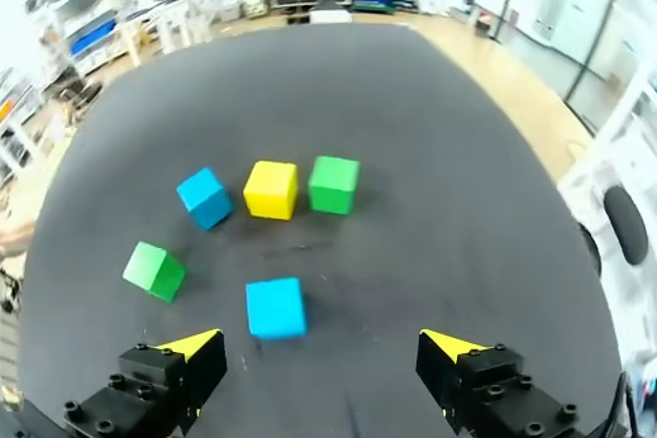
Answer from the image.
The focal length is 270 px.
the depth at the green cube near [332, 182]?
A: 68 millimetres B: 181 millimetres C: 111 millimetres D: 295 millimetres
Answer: B
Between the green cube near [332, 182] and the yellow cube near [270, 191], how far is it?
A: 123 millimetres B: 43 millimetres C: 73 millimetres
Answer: B
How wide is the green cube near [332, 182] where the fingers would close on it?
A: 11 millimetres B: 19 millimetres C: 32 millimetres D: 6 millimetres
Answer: C
